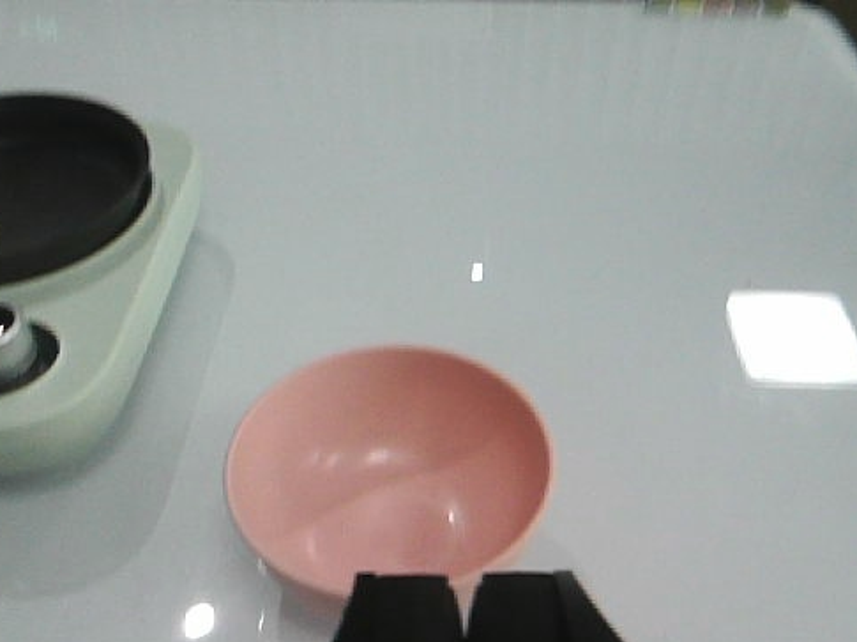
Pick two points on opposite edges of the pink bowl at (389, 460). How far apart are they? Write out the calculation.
Physical size ≈ 13.5 cm
Edge pixels: (226, 482), (550, 458)
Size in pixels = √((550 − 226)² + (482 − 458)²) = 325 px
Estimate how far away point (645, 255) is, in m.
0.572
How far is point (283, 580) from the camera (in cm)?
33.2
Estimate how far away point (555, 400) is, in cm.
47.3
